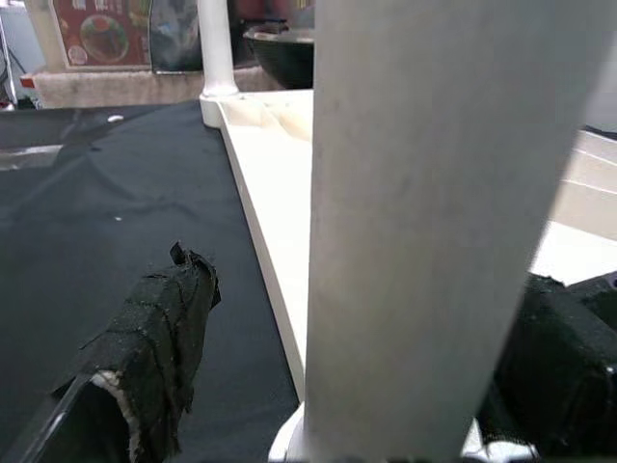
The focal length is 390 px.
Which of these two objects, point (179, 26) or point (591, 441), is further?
point (179, 26)

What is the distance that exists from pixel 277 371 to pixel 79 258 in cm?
15.5

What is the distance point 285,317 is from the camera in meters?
0.191

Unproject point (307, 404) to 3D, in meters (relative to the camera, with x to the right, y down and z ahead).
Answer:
(-0.001, 0.039, 0.087)

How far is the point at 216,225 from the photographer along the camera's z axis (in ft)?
0.945

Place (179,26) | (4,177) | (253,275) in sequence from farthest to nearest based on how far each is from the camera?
(179,26) → (4,177) → (253,275)

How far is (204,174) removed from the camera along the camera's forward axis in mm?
365

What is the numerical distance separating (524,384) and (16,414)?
0.609 feet

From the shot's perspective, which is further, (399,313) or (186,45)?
(186,45)

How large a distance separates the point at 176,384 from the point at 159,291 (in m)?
0.018

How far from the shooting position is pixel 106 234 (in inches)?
10.70

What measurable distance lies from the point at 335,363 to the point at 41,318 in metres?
0.197

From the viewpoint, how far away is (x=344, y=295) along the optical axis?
6.6cm

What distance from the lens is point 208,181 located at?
35.1 cm

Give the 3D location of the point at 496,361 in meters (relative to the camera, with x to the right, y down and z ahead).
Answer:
(0.035, 0.025, 0.075)

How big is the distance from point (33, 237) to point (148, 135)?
227mm

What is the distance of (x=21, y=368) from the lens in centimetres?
17.7

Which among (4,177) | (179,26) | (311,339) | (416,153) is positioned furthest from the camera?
(179,26)

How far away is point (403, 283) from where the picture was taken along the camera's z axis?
0.197 feet

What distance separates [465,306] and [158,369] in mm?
52

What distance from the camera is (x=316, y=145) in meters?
0.065

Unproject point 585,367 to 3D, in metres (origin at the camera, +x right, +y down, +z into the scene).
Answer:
(0.042, 0.021, 0.060)

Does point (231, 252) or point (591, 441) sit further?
point (231, 252)
